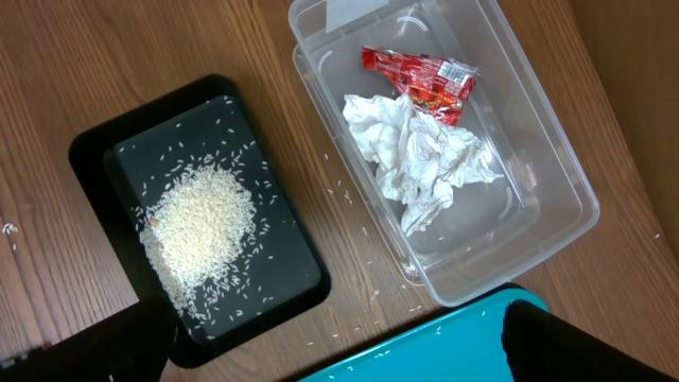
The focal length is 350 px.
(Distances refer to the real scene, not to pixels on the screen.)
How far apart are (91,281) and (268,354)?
216 mm

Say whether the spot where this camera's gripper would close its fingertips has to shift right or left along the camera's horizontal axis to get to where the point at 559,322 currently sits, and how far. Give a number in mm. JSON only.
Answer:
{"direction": "right", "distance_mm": 51}

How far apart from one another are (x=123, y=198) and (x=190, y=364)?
196 millimetres

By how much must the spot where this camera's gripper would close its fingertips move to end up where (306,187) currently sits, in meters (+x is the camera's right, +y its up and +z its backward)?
(-0.040, 0.040, -0.312)

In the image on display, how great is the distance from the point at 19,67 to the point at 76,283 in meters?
0.250

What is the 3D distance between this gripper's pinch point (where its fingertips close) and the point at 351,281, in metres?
0.323

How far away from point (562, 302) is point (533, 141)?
0.219m

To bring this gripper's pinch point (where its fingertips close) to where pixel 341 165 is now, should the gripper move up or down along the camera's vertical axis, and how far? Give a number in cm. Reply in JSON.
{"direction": "up", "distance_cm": 6.6}

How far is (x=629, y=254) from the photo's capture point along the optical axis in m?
0.444

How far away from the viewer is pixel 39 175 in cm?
38.1

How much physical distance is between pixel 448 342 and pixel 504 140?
0.834 ft

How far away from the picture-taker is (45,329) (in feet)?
1.241

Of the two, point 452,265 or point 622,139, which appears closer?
point 452,265

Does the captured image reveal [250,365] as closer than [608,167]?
Yes

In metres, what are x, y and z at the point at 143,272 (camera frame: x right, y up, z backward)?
(-0.219, -0.089, -0.380)

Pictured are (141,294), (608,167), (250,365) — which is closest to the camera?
(141,294)

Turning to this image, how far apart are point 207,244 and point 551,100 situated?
46.2 centimetres

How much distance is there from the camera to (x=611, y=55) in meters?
0.430

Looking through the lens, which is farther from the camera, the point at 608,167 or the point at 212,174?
the point at 608,167

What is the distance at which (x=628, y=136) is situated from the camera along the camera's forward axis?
0.446 metres

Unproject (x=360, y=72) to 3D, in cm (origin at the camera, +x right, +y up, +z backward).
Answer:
(2.3, 14.2, -40.9)

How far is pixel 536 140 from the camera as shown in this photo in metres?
0.364

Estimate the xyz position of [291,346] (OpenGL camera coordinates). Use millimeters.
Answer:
(-58, -180, -402)

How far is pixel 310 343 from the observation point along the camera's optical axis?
40.4 cm

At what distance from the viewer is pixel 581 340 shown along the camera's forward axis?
0.227ft

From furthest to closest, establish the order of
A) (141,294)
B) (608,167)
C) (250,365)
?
(608,167) → (250,365) → (141,294)

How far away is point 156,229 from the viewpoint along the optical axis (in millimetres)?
388
